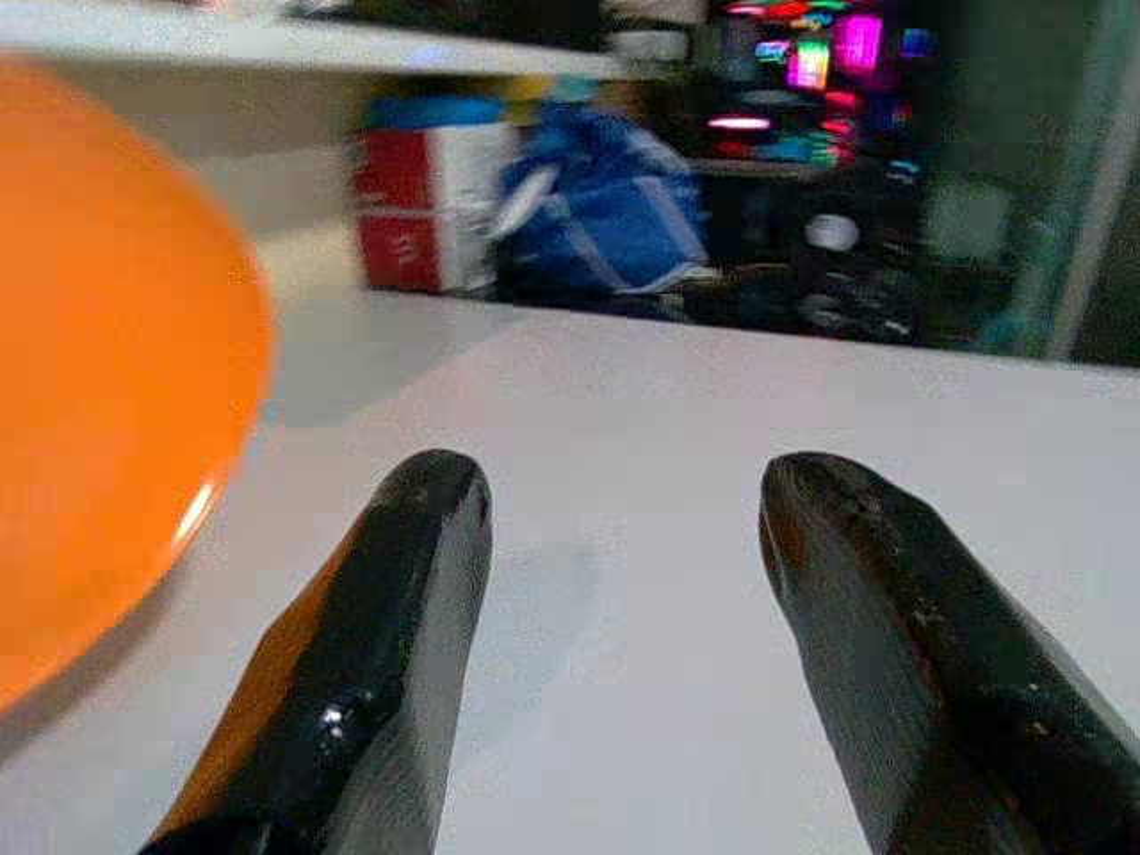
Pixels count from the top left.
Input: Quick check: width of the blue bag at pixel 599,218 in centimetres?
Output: 26.0 cm
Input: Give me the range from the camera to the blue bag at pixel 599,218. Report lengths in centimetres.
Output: 92.3 cm
